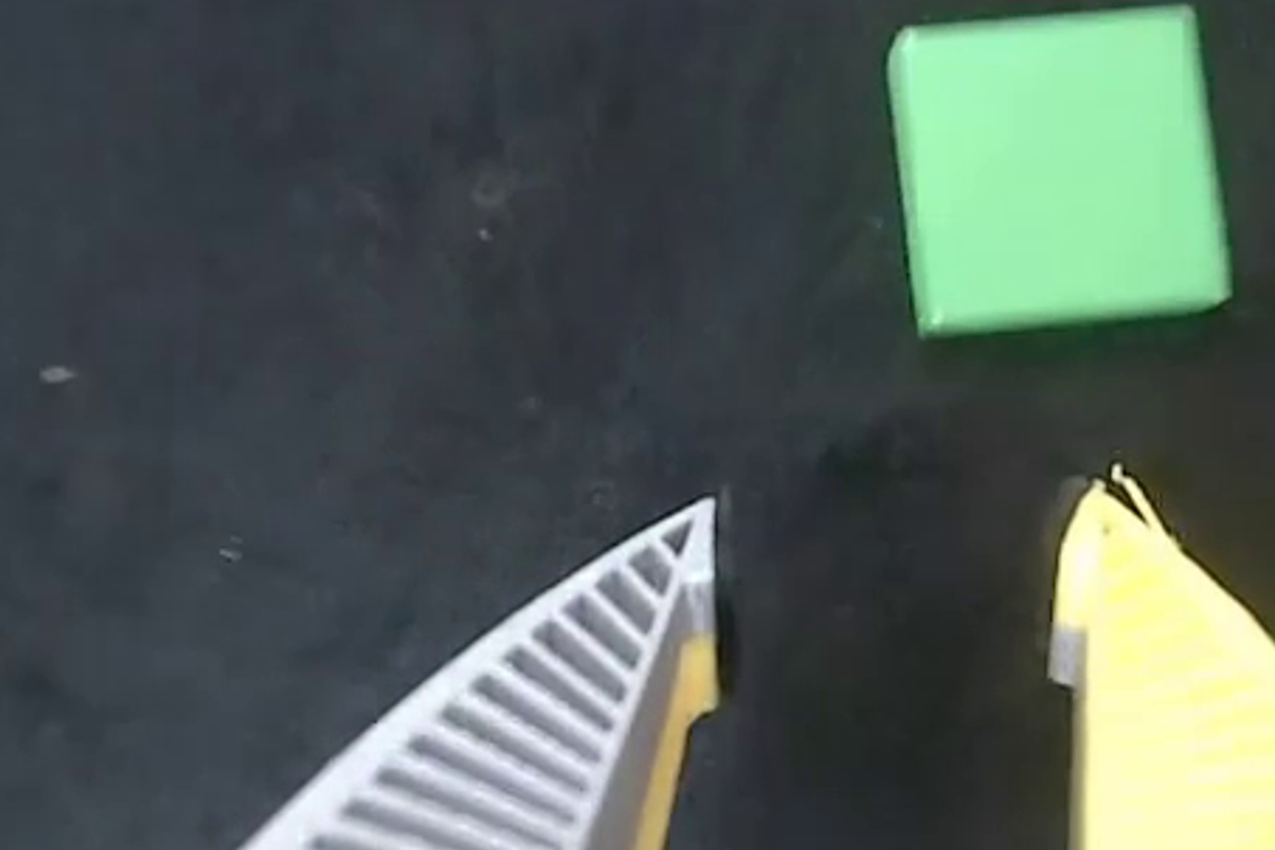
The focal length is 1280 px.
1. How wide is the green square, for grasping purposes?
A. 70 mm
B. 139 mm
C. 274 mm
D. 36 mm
D
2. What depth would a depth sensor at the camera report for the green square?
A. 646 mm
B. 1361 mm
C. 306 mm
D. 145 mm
D
